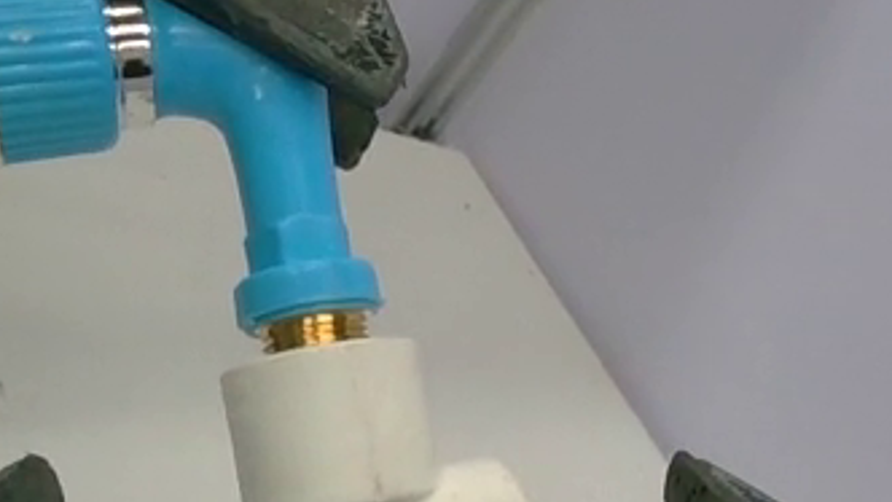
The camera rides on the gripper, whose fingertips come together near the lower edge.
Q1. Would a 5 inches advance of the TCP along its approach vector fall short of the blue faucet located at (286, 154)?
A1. no

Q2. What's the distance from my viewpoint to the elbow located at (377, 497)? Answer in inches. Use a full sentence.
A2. The distance between the camera and the elbow located at (377, 497) comes out to 7.1 inches.

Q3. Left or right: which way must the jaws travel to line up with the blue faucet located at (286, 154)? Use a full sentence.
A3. To grasp the blue faucet located at (286, 154), the jaws have to slide left.

